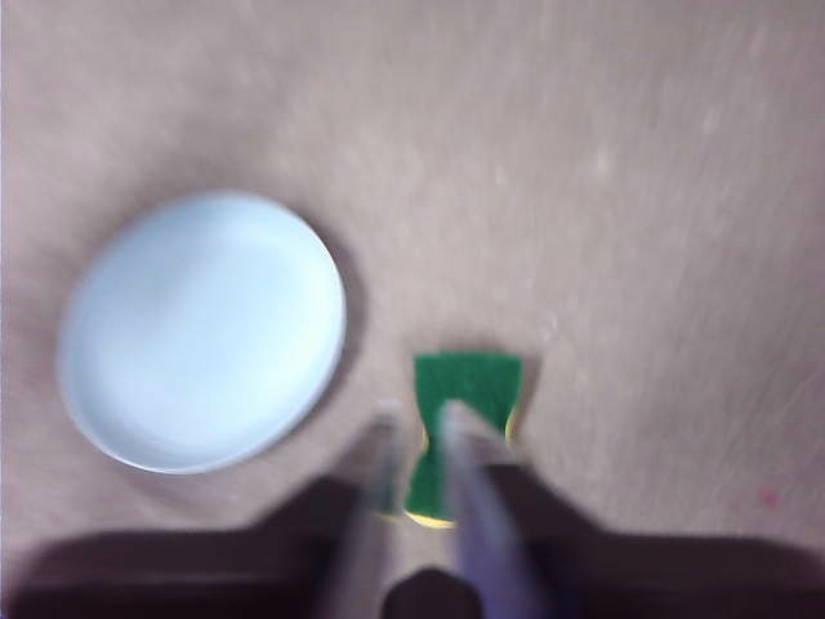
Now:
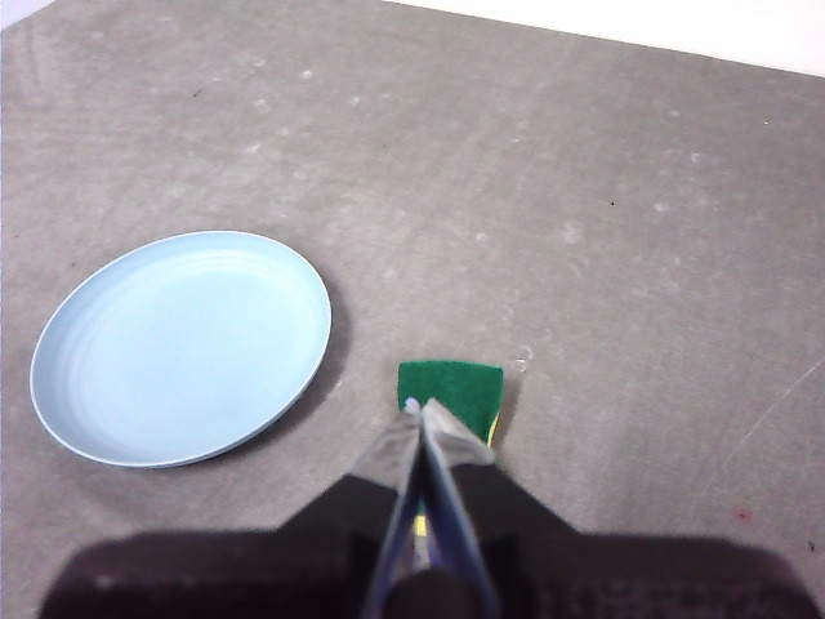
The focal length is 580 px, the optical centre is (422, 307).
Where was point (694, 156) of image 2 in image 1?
[755, 43]
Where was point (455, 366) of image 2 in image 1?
[472, 359]
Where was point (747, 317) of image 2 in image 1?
[798, 266]
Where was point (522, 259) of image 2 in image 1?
[547, 204]
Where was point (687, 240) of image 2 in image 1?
[739, 166]
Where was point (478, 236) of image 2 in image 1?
[498, 175]
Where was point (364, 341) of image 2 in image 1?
[380, 314]
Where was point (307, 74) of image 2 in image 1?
out of view
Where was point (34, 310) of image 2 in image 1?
[53, 294]
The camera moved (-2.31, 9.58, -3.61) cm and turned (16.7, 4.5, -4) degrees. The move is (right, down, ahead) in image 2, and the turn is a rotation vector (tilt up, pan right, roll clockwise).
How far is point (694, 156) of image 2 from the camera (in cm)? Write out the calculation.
Same point in image 1: (755, 43)
Lens distortion: small
Corrected for the turn = (755, 43) rotated by (-16.7, -4.5, 4) degrees = (685, 253)
Disparity in y = 253 - 156 = 97 px
Pixels from centre = 253 - 307 = -54 px
Depth = (focal length * move down - pixels from centre * move ahead) / disparity = (580 * 9.58 - (-54) * (-3.61)) / 97 = (5556.4 - 194.94) / 97 = 5361.46 / 97 = 55.3 cm
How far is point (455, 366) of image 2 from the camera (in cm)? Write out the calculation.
Same point in image 1: (472, 359)
Lens distortion: small
Corrected for the turn = (472, 359) rotated by (-16.7, -4.5, 4) degrees = (418, 541)
Disparity in y = 541 - 366 = 175 px
Pixels from centre = 541 - 307 = 234 px
Depth = (focal length * move down - pixels from centre * move ahead) / disparity = (580 * 9.58 - 234 * (-3.61)) / 175 = (5556.4 - (-844.74)) / 175 = 6401.14 / 175 = 36.6 cm
